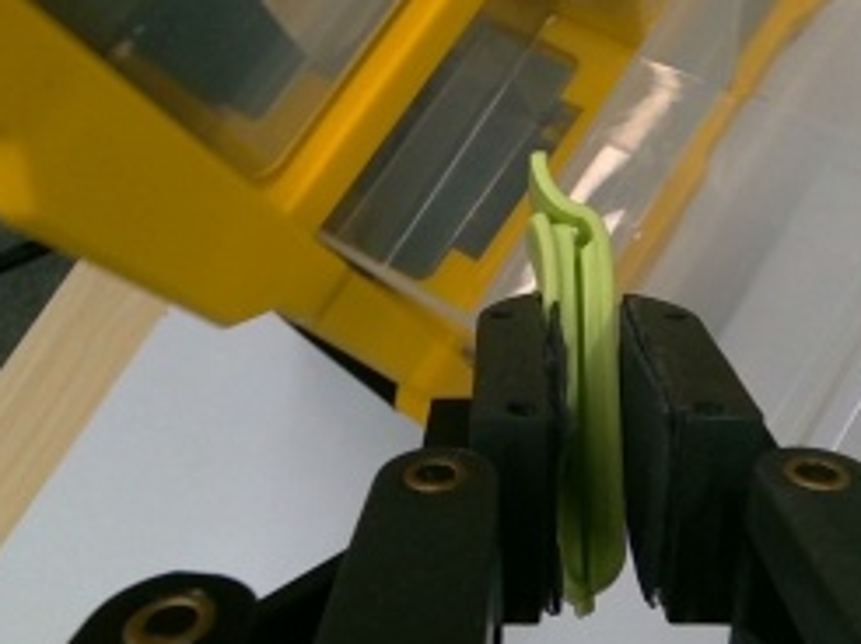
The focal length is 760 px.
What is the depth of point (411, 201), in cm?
25.7
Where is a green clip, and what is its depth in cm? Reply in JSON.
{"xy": [572, 236], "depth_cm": 9.5}
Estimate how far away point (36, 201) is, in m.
0.10
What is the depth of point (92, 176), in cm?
10.7
